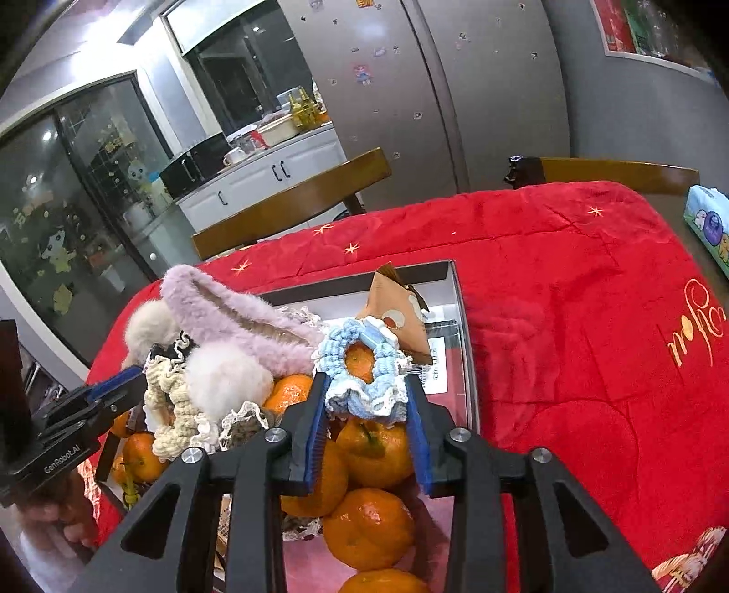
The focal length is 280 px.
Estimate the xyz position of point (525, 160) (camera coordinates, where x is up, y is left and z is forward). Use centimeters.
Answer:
(22.5, -24.4, 32.7)

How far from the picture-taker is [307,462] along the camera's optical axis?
0.070m

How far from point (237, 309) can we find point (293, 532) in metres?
0.131

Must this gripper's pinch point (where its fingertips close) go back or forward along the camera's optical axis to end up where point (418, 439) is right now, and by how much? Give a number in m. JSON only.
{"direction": "back", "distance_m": 0.048}

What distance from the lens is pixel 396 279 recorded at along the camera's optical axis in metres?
0.163

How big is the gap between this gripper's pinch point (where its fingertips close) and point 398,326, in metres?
0.043

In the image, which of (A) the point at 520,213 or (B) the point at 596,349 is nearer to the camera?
(B) the point at 596,349

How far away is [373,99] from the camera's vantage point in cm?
76.9

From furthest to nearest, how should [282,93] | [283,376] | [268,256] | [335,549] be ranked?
[282,93]
[268,256]
[283,376]
[335,549]

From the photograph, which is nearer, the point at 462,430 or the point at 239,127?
the point at 462,430

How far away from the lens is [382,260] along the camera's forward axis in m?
0.264

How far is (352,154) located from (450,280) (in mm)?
956

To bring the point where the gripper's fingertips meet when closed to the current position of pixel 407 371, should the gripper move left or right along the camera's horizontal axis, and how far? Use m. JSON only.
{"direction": "right", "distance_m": 0.019}

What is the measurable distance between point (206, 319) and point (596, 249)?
0.298 m

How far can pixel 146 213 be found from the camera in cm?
150.0

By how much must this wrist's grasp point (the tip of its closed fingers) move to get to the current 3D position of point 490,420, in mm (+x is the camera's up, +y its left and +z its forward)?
(-23, -67, 3)

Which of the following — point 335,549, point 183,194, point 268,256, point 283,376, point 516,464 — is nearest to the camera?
point 516,464

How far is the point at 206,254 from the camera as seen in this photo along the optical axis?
58.4cm

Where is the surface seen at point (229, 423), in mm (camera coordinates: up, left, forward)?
(-57, 68, 123)

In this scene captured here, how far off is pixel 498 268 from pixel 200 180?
6.186 feet

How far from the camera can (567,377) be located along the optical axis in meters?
0.129

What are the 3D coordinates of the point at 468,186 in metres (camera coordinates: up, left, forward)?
(0.479, -0.406, 0.962)

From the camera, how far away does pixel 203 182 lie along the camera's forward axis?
1.463 meters

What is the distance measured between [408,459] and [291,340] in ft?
0.317

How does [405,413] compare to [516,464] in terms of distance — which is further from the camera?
[405,413]

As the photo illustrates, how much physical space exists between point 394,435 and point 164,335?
19.0 cm

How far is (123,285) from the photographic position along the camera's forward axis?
50.63 inches
